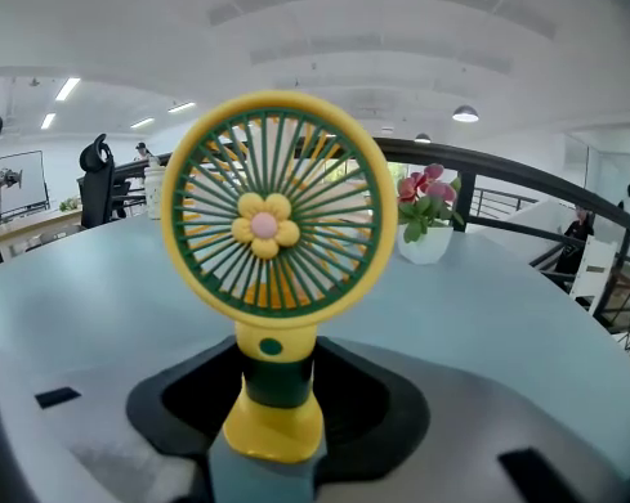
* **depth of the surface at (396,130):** 5185 mm.
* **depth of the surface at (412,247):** 307 mm.
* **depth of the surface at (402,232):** 301 mm.
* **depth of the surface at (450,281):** 276 mm.
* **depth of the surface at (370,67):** 3289 mm.
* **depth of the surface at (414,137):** 5118 mm.
